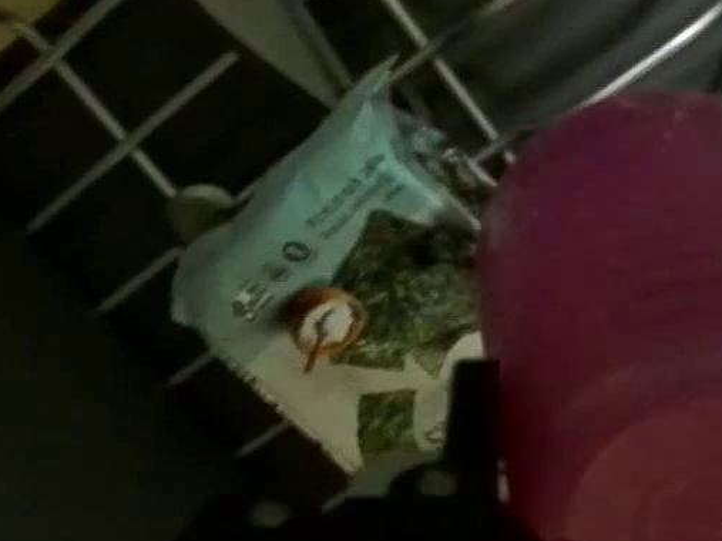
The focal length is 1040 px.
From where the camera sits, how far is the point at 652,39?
0.888 feet

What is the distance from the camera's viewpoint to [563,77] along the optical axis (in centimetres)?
27.8

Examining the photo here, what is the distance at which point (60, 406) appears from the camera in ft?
0.92

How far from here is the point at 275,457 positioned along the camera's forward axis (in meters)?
0.33

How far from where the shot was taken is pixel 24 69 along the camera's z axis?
30.0cm

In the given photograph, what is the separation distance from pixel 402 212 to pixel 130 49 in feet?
0.34

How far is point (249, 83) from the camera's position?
0.29 metres

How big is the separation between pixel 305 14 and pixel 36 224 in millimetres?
103

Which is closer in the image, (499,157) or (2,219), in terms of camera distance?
(499,157)

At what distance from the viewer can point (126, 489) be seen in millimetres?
278

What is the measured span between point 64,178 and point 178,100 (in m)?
0.04

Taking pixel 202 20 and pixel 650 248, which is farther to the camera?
pixel 202 20

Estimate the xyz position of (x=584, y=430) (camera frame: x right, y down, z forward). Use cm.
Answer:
(3.0, 2.2, 13.7)

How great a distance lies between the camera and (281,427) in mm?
325

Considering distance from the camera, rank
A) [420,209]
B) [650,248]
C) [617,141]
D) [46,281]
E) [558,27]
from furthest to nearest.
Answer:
[46,281]
[558,27]
[420,209]
[617,141]
[650,248]

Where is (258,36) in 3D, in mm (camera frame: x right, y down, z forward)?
(-25, -60, 274)

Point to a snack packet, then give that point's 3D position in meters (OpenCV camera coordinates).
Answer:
(351, 316), at (-0.002, 0.011, 0.255)

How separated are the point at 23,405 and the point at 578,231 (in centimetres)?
16.2
